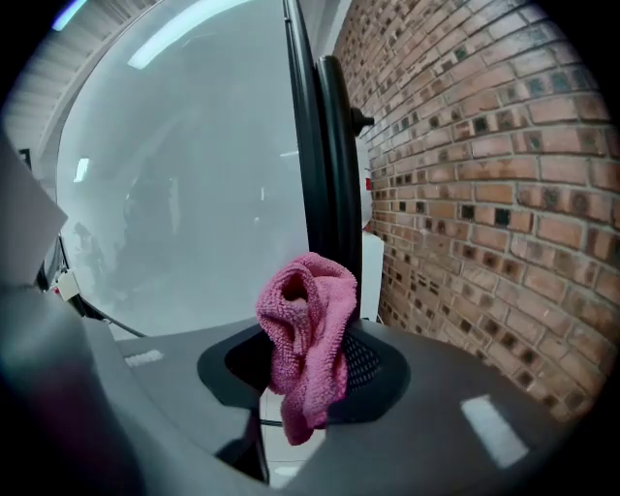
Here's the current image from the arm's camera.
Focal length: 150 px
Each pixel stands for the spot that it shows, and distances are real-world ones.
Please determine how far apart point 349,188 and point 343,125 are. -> 5 cm
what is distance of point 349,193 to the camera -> 11 cm
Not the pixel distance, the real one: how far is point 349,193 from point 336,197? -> 1 cm
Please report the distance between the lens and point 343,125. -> 10 cm
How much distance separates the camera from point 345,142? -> 10 cm
